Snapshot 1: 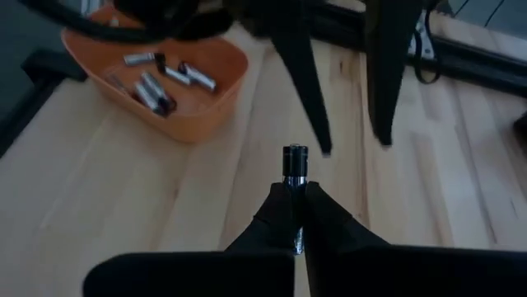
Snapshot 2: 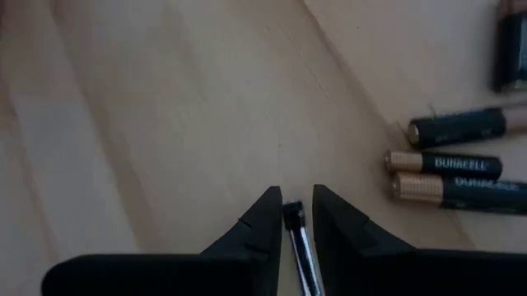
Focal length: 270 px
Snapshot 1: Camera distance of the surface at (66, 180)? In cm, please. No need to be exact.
Somewhere near 23 cm.
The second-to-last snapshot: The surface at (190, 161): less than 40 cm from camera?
yes
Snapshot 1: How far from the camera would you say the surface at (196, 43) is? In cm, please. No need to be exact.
The camera is 29 cm from the surface at (196, 43).
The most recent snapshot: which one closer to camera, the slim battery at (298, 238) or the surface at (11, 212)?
The slim battery at (298, 238) is nearer.
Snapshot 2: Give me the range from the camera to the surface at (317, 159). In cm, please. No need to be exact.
Roughly 13 cm from the viewpoint.
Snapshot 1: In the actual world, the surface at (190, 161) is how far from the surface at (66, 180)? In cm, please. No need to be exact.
My estimate is 10 cm.
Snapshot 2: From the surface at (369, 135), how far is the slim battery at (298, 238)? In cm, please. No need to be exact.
That's roughly 6 cm.
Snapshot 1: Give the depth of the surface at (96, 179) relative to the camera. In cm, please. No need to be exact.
I'd estimate 23 cm.
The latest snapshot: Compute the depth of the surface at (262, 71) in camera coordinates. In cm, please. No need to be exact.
Close to 14 cm.
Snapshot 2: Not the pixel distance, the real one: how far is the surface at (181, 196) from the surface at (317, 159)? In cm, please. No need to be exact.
Around 7 cm.
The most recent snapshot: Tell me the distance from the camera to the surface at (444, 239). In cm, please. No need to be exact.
I'd estimate 11 cm.
